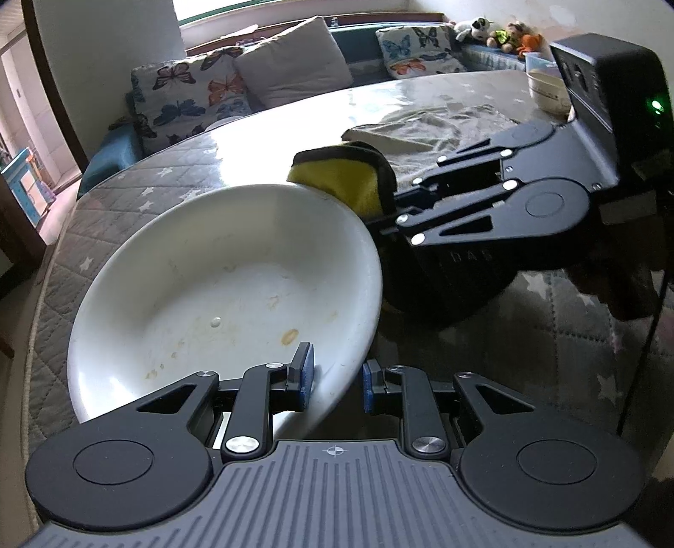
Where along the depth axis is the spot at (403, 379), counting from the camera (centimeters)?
~9.5 cm

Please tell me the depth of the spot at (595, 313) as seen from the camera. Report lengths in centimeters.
~17.5 cm

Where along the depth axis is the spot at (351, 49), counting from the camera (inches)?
~62.2 in

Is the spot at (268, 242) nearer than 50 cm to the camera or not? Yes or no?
yes

